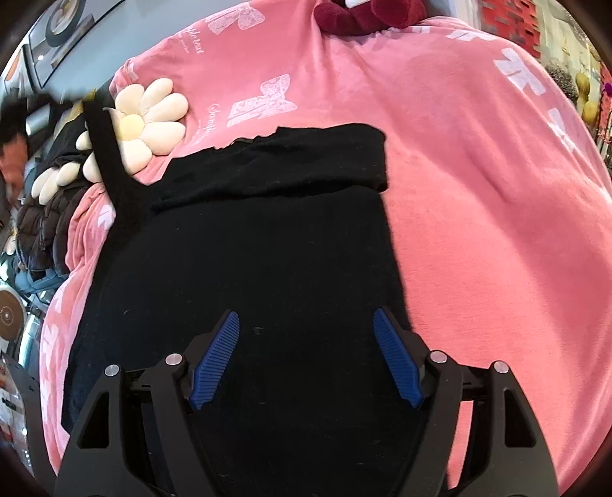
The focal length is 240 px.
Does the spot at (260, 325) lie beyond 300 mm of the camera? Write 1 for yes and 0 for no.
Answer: 0
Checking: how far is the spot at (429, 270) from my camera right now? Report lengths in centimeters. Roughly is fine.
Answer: About 16 cm.
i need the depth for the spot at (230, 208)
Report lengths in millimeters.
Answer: About 234 mm.
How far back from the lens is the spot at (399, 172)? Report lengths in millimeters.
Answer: About 258 mm.
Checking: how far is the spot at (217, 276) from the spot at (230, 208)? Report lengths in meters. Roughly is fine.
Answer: About 0.09 m.
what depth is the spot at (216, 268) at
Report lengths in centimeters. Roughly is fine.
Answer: About 18 cm.
